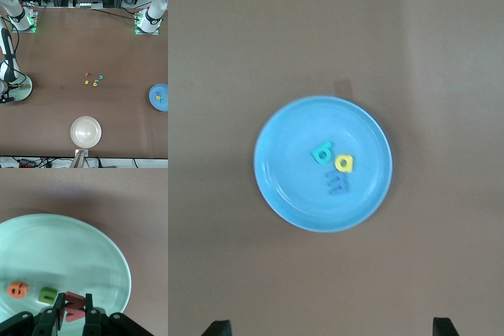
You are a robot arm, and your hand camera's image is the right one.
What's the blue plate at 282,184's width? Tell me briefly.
Maybe 201 millimeters.
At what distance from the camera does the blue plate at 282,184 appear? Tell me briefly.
Somewhere near 510 millimeters.
